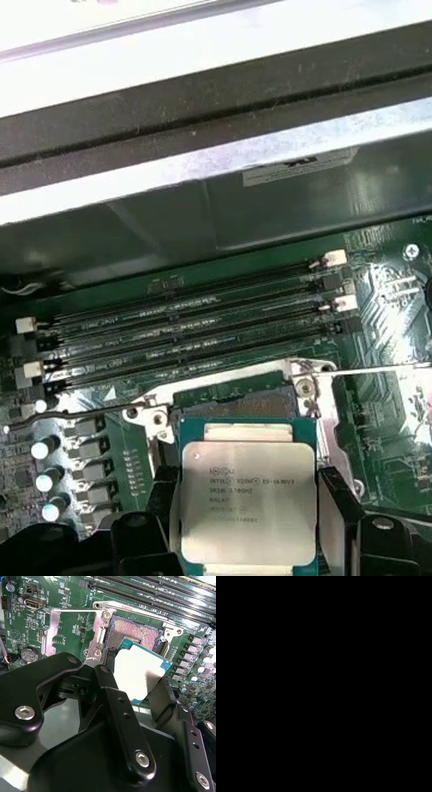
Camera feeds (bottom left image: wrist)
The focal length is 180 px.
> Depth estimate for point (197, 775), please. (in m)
~0.065 m
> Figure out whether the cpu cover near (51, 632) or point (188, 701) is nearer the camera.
The cpu cover near (51, 632)
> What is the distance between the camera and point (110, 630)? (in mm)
~196 mm
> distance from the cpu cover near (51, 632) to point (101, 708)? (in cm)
~9.3 cm
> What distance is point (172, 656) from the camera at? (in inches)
~8.3 in
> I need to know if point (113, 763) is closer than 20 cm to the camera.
Yes
